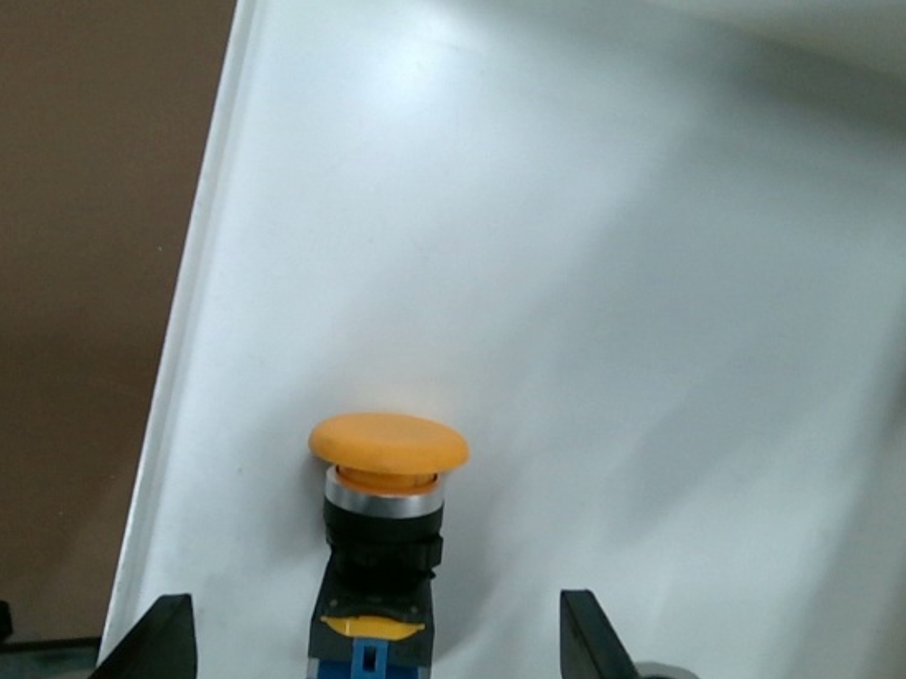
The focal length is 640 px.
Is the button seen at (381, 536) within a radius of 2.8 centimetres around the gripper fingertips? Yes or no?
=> yes
